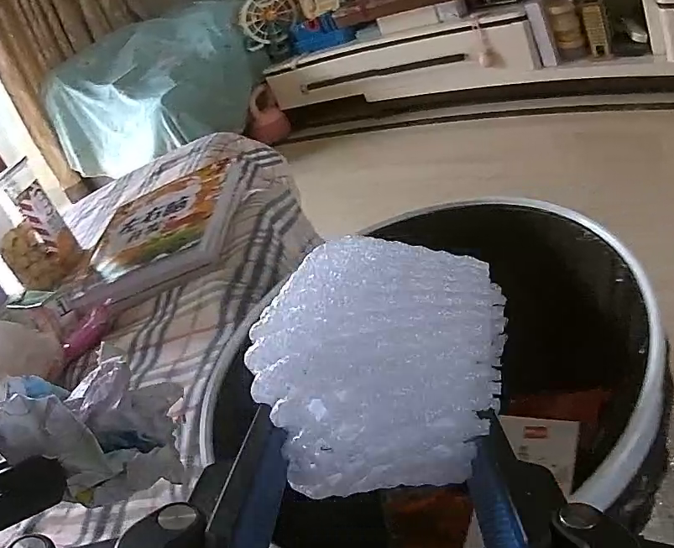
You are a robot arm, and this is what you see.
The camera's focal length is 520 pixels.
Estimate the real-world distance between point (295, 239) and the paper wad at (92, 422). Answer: around 31.7 centimetres
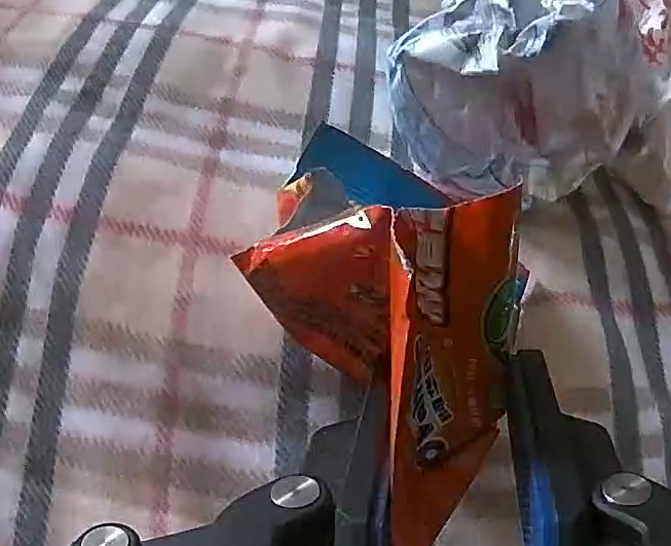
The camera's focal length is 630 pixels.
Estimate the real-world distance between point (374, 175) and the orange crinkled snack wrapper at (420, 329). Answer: around 3.7 centimetres
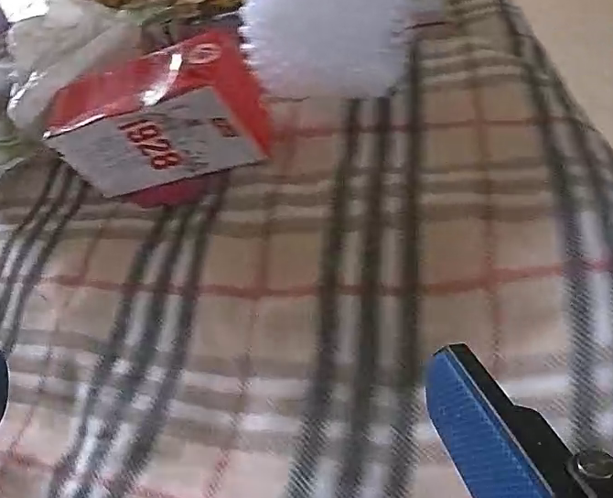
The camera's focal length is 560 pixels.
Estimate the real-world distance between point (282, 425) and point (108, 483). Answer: around 5.5 centimetres
